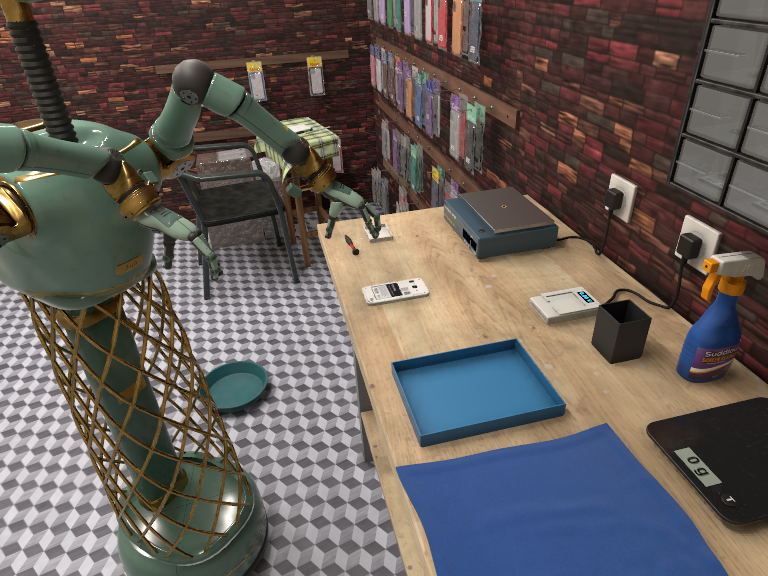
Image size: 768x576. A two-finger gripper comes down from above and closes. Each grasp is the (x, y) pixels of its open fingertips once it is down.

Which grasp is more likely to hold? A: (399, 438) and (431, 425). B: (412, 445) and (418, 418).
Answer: A

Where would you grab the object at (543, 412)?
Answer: [[489, 416], [503, 438]]

